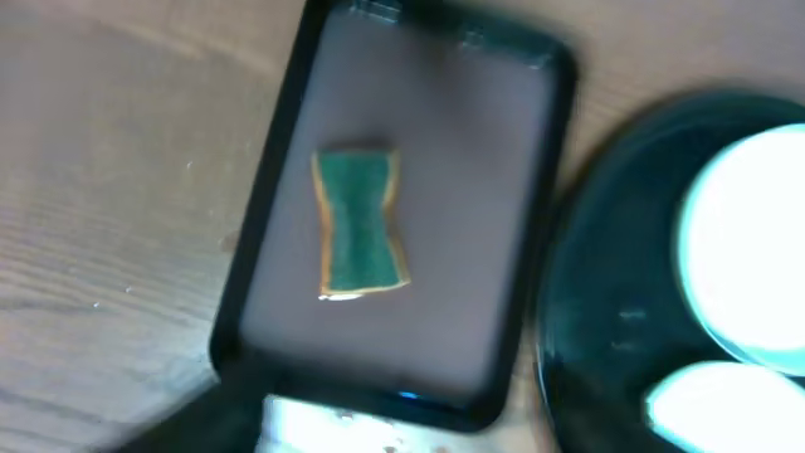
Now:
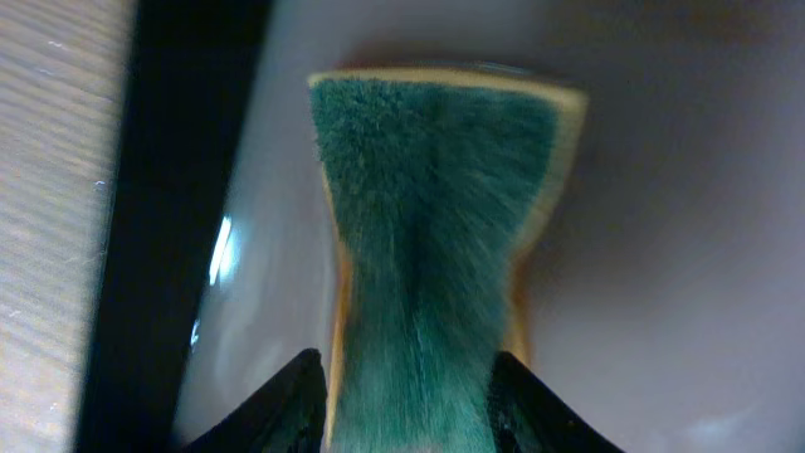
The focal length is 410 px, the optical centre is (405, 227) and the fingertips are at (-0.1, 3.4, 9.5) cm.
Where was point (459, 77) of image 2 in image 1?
[359, 153]
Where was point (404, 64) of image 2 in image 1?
[339, 150]
